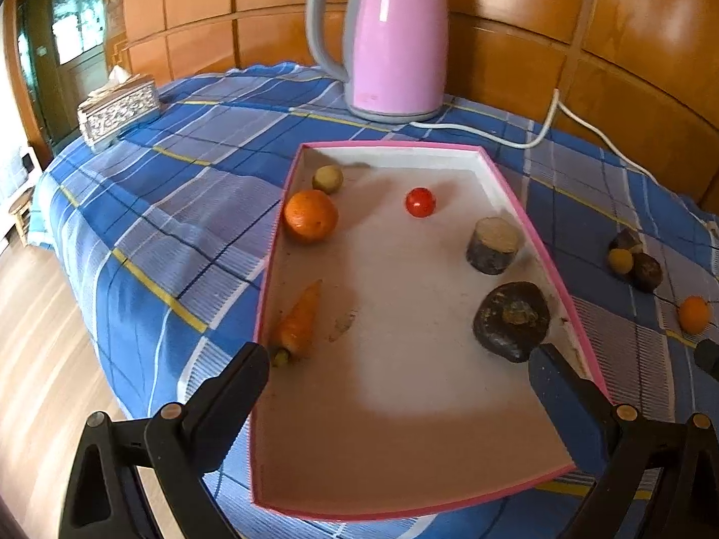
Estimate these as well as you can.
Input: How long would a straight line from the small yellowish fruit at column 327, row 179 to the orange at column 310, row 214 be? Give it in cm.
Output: Close to 6.5 centimeters.
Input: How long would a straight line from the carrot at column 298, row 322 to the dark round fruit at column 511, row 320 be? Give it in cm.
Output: Close to 12.2 centimeters.
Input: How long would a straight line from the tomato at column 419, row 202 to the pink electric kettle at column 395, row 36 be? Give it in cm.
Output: Close to 23.2 centimeters.
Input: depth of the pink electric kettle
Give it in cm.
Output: I'd estimate 31.3 centimeters.
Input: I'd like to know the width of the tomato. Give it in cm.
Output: 2.6 centimeters, roughly.
